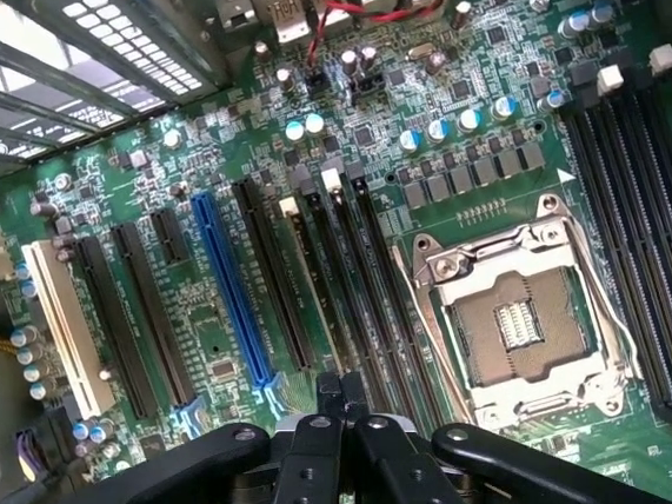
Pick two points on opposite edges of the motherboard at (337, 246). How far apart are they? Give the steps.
Real size ≈ 27.5 cm
Endpoints: (13, 262), (604, 234)
Size in the image = √((604 − 13)² + (262 − 234)²) = 592 px
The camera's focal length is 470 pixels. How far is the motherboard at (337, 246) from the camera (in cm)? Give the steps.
Distance = focal length × real size / size in the image = 470 × 27.5 / 592 = 21.8 cm
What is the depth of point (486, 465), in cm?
9.4
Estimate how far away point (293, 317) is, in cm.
20.6
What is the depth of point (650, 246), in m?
0.19
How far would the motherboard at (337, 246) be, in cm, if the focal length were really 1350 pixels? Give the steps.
Distance = focal length × real size / size in the image = 1350 × 27.5 / 592 = 62.7 cm
